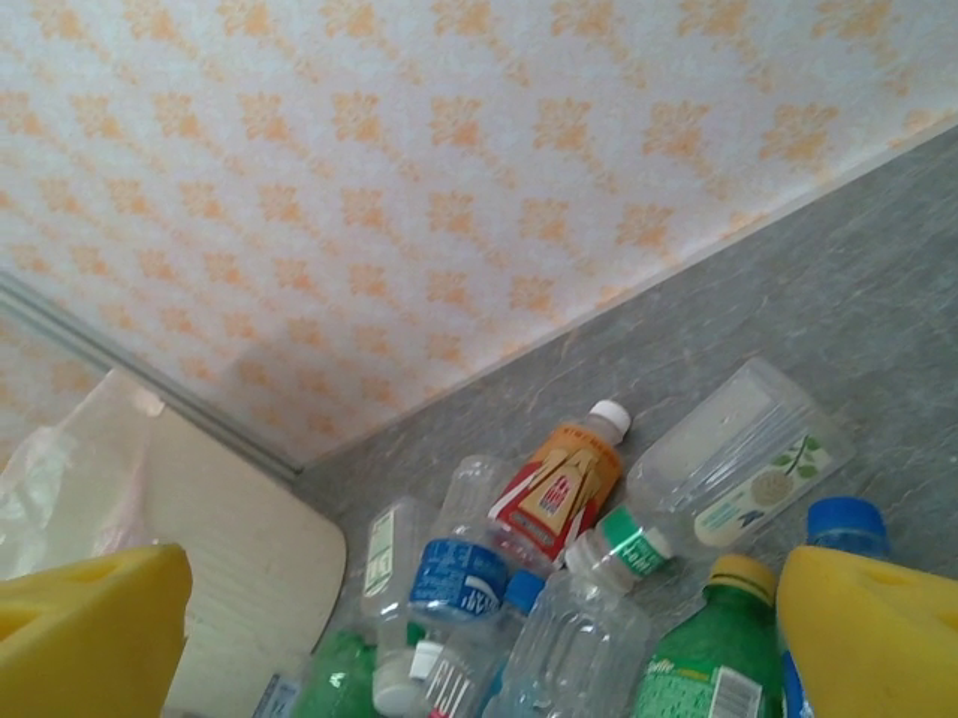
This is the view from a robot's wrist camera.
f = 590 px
The arm brings its fingertips to the green bottle at pixel (704,658) by translating the gripper 91 mm to the right, 148 mm down and 94 mm forward.
The orange bottle at pixel (560,485) appears at a camera distance of 381 mm.
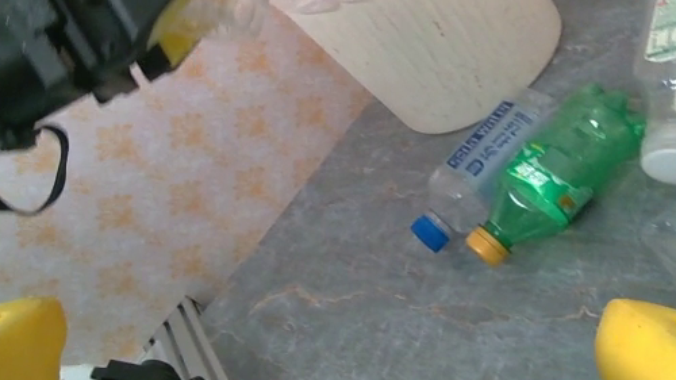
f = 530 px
The cream bin at pixel (434,8) appears at a camera distance of 479 mm.
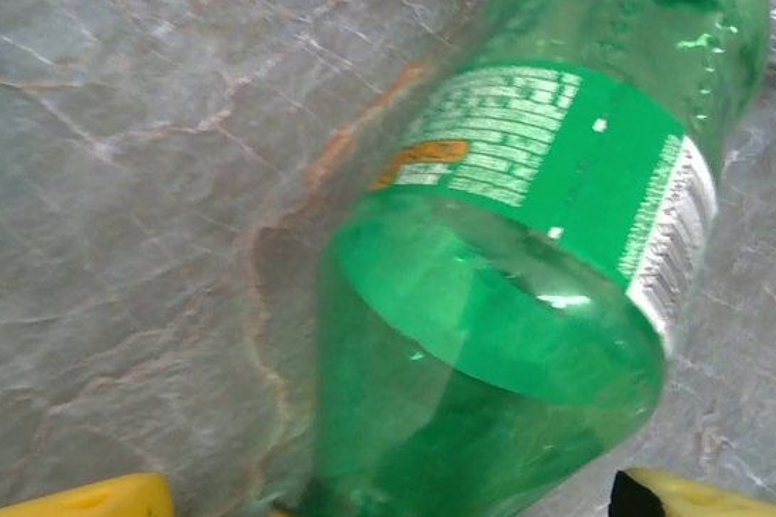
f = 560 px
The green bottle at pixel (500,308) appears at a camera distance of 72 mm.
